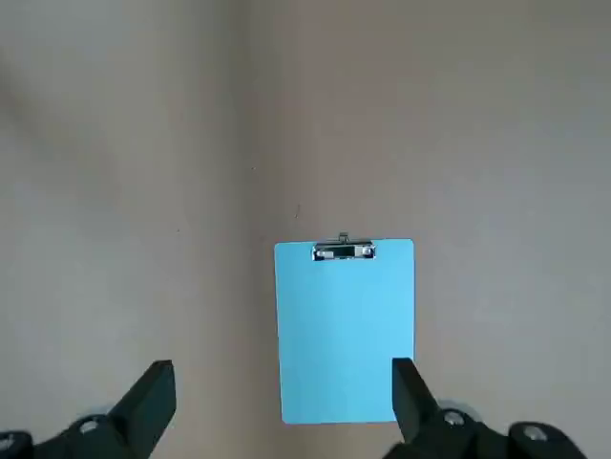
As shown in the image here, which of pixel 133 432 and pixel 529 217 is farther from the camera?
pixel 529 217

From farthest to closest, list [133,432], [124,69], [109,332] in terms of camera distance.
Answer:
1. [109,332]
2. [124,69]
3. [133,432]

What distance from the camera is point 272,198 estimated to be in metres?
0.581

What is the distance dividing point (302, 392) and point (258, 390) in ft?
0.315

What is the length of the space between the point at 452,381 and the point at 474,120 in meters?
0.419

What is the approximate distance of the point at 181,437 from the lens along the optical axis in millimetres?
617

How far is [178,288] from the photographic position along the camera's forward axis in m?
0.595

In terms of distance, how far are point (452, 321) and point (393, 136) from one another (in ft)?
1.021

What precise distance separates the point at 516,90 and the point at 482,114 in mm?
61

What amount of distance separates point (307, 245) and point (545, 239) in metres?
0.380

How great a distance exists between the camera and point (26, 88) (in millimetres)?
566

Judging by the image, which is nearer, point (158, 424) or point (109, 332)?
point (158, 424)

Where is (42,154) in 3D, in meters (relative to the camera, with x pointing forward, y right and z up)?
(0.576, -0.415, 0.120)

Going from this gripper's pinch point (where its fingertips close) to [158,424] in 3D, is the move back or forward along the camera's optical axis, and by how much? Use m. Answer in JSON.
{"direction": "back", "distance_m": 0.030}

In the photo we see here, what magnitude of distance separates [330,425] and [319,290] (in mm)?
250

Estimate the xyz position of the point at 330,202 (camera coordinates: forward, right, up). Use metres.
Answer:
(0.583, 0.038, 0.045)

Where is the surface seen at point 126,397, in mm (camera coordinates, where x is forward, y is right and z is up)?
(113, -55, -51)

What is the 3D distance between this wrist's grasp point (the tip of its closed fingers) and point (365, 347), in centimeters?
41.1

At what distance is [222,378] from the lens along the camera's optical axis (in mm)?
608

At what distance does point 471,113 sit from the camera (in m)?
0.564

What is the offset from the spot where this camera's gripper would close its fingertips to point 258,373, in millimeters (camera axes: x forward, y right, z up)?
(452, -71, -180)

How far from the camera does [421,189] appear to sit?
1.899 ft

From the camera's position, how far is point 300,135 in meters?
0.571

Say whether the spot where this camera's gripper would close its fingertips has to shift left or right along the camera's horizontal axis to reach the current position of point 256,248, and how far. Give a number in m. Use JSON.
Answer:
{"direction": "left", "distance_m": 0.072}

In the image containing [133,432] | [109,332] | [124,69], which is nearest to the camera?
[133,432]

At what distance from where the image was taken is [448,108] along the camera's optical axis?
0.564 meters

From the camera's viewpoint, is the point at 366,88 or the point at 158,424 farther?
the point at 366,88
